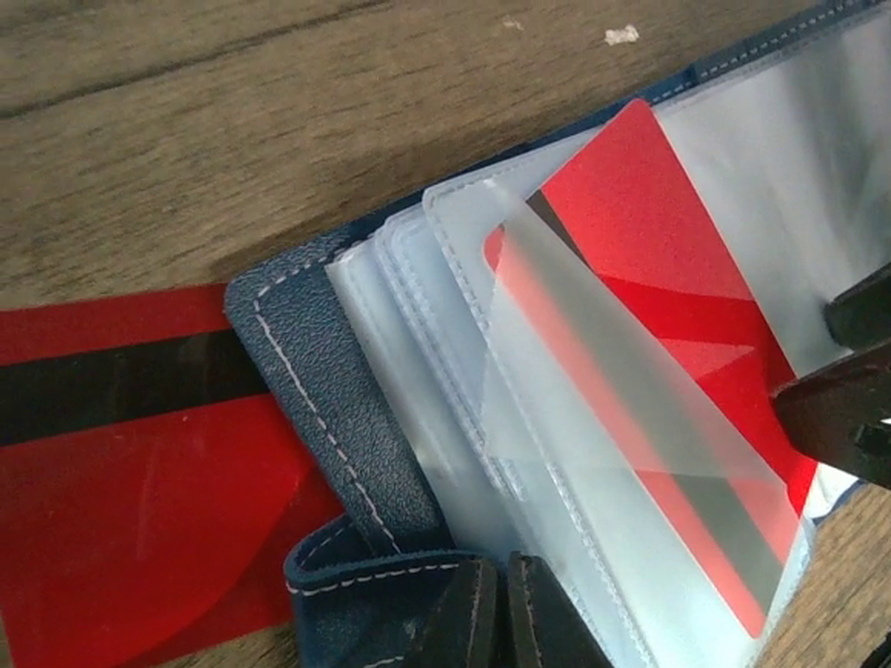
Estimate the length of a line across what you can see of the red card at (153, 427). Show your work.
Actual size ≈ 5.3 cm
Endpoints: (137, 296), (183, 653)
Apparent size = sqrt((183 - 137)^2 + (653 - 296)^2) = 360 px
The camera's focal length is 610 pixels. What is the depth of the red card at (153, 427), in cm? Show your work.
Depth = focal length * actual size / apparent size = 610 * 5.3 / 360 = 9.0 cm
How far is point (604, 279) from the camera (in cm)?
9.6
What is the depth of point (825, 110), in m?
0.143
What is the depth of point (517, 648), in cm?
6.7
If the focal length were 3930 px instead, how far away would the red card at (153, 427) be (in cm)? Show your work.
Depth = focal length * actual size / apparent size = 3930 * 5.3 / 360 = 57.9 cm
